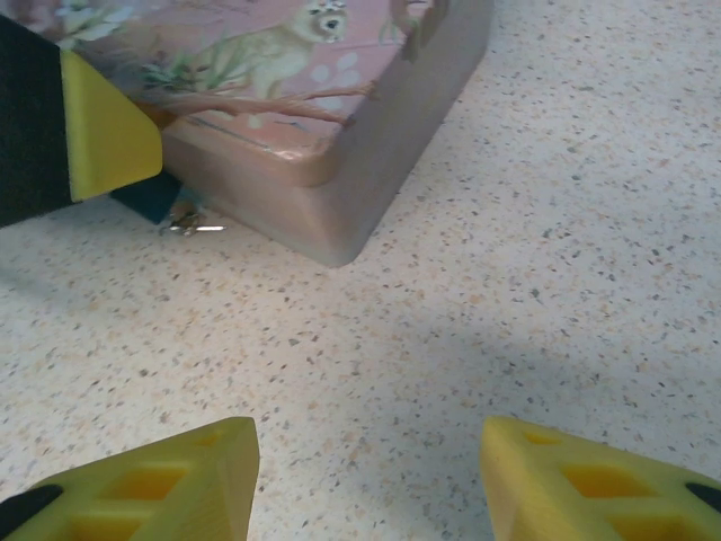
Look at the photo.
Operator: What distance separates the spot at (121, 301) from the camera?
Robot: About 9 in.
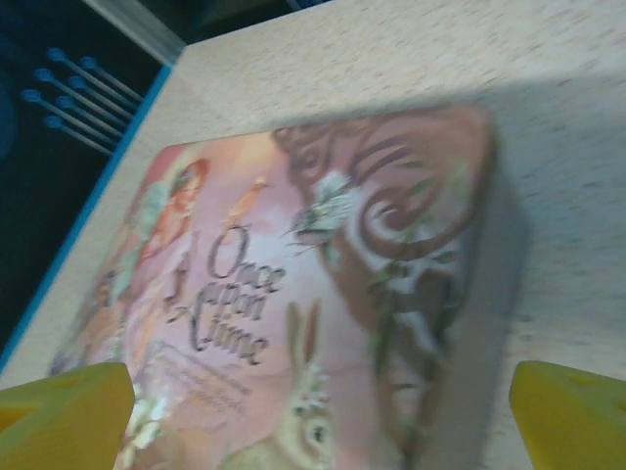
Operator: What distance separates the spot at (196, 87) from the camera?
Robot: About 21 in.
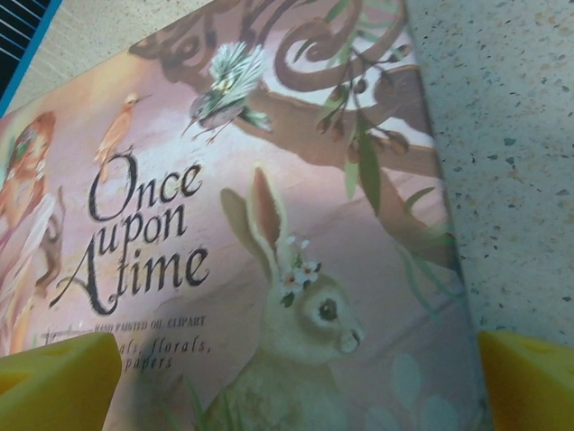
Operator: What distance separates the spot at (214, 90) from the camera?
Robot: About 5 in.
